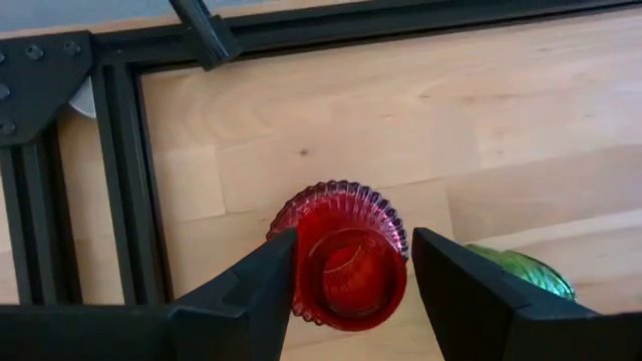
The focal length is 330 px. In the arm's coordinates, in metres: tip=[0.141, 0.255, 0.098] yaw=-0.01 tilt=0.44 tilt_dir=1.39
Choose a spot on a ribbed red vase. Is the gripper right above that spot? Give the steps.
Ribbed red vase: pixel (351, 260)
Going straight down, the gripper lands at: (353, 239)
Error right in the picture ≈ -0.001 m
Error up in the picture ≈ -0.007 m
Picture right, in the arm's axes = (cos(yaw), sin(yaw)) = (cos(-0.01), sin(-0.01)) = (1.000, -0.010)
Picture up, in the arm's axes = (-sin(yaw), cos(yaw)) = (0.010, 1.000)
Move = error right · picture right + error up · picture up = -0.001 · (1.000, -0.010) + (-0.007) · (0.010, 1.000) = (-0.001, -0.007) m
Target = tip + move = (0.141, 0.255) + (-0.001, -0.007) = (0.140, 0.248) m
Distance to move = √((-0.001)² + (-0.007)²) = 0.007 m
Lined up (within 0.02 m)? 0.007 < 0.02, so yes
